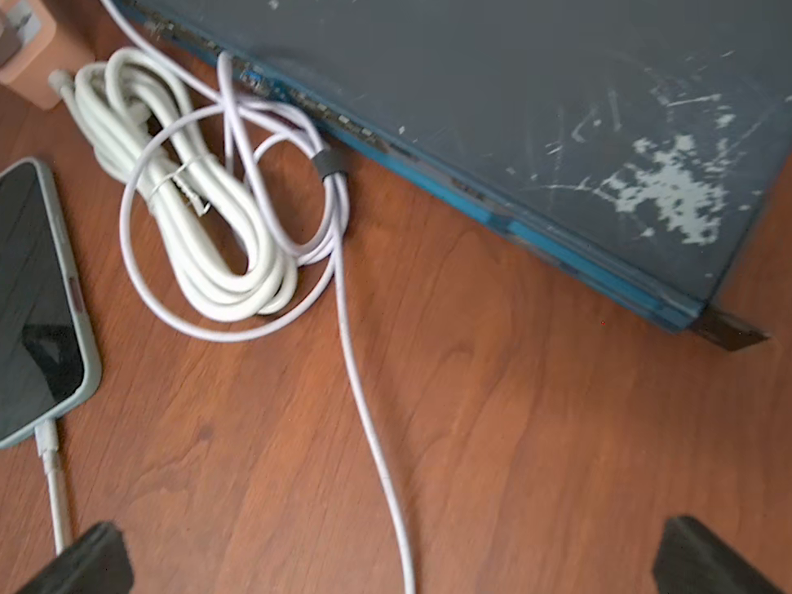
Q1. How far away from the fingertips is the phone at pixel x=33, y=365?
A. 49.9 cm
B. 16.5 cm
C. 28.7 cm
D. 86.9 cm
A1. C

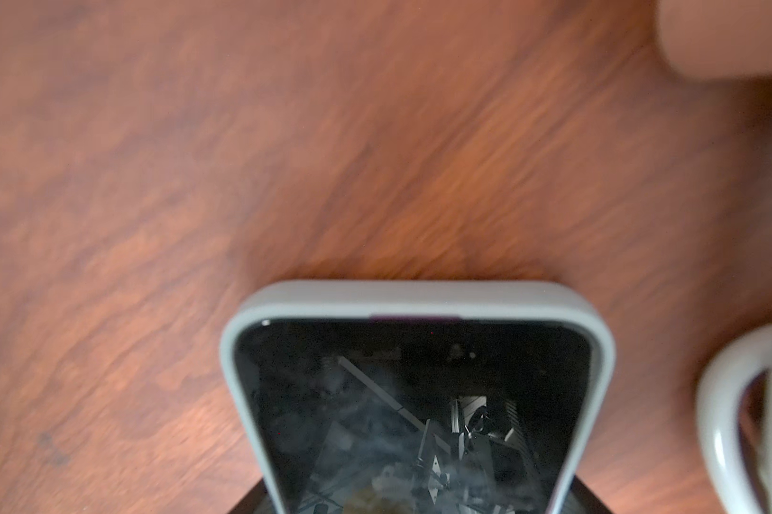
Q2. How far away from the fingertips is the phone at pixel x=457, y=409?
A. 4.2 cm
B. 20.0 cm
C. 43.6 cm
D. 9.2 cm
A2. A

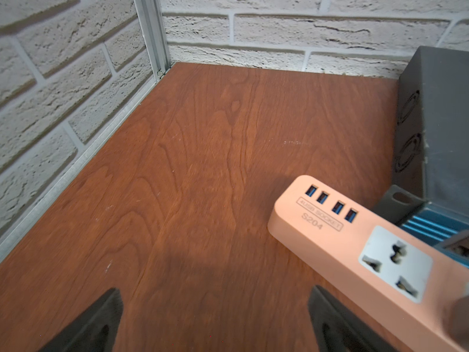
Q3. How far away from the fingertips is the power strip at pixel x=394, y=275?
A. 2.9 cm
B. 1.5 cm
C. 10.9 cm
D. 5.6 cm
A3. C

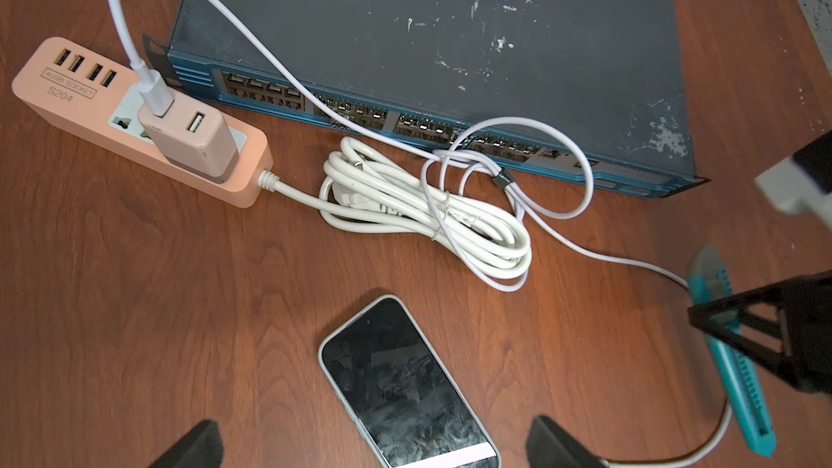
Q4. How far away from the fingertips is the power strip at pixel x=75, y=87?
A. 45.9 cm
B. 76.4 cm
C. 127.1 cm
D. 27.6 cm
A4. D

